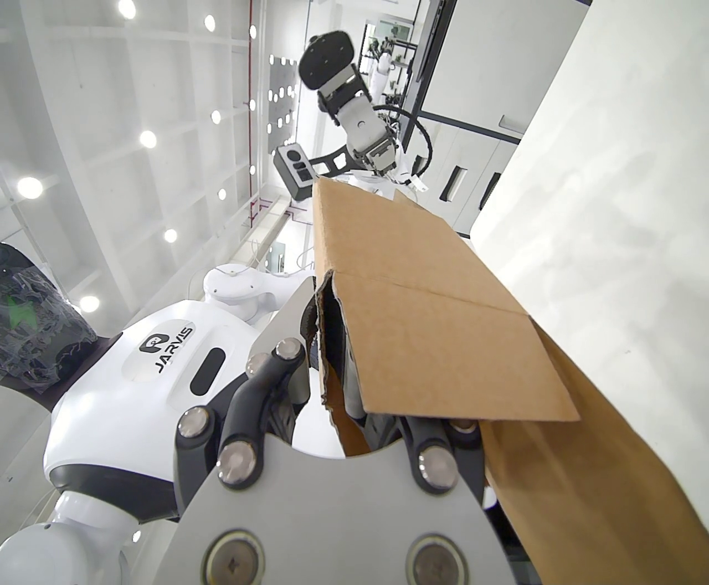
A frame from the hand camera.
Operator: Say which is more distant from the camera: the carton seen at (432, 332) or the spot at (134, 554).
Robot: The spot at (134, 554)
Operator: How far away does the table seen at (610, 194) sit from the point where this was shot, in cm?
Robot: 32.4 cm
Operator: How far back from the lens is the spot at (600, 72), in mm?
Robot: 363 mm
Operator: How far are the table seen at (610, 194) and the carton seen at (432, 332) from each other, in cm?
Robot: 42.7 cm
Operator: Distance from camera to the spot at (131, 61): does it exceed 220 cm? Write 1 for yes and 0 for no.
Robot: 1
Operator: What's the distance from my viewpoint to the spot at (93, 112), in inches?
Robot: 110.7 in
